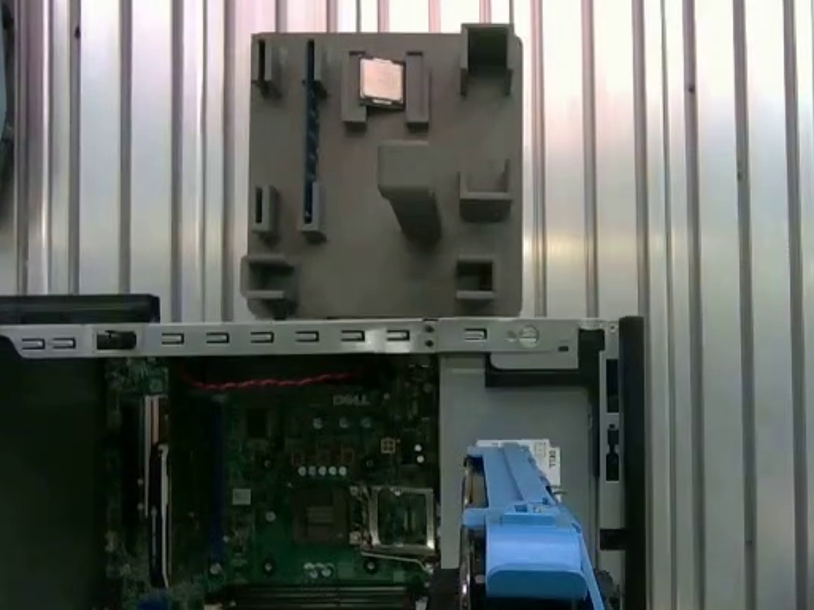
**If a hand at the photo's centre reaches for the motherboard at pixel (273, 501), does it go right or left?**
left

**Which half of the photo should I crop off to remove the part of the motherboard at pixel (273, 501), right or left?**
left

